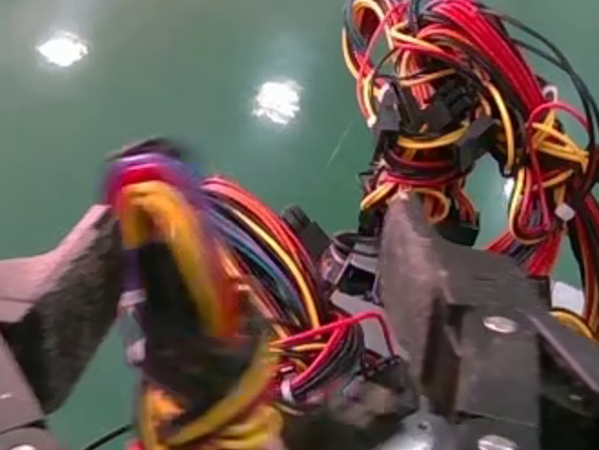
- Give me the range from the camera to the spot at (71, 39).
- approximately 243.2 centimeters
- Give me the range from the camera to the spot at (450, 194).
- approximately 33.0 centimeters
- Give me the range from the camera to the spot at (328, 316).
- approximately 26.2 centimeters
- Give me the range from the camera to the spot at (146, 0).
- approximately 268.6 centimeters
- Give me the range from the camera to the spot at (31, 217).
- approximately 180.9 centimeters
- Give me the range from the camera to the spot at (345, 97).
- approximately 237.2 centimeters
